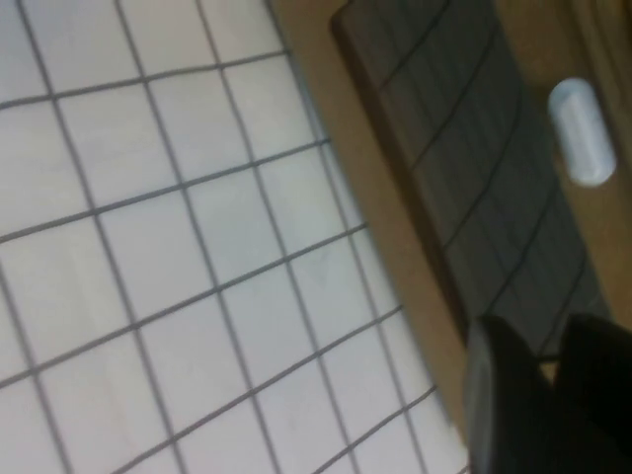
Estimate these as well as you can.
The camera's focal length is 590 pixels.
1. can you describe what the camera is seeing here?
a white surface with a grid of dark lines fills the left side, next to a brown wooden-looking strip running diagonally. on the right there's a dark grey section crossed by darker lines and a small white rounded piece. a blurry dark shape, probably part of the gripper, pokes in at the bottom right.
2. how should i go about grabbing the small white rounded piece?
try closing the fingers across its narrow sides, and pull gently at first since it may be attached.
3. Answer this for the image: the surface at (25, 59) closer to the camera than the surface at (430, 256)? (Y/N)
Y
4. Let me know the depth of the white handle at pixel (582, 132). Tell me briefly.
21 centimetres.
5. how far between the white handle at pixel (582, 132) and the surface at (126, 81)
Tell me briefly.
About 19 centimetres.
